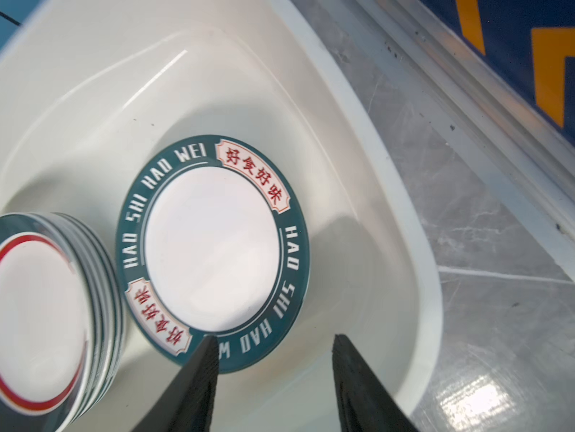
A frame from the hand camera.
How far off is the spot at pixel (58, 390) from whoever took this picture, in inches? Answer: Approximately 8.9in.
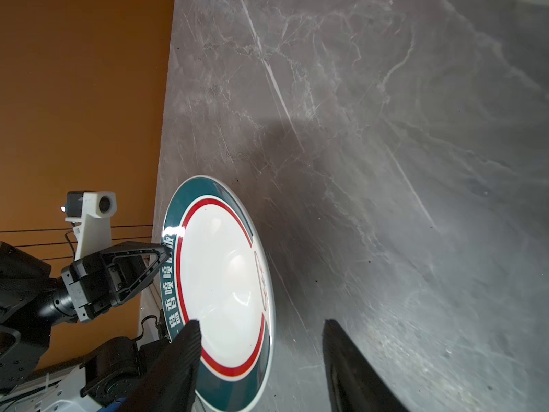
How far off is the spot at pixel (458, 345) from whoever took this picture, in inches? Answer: Approximately 5.8in.
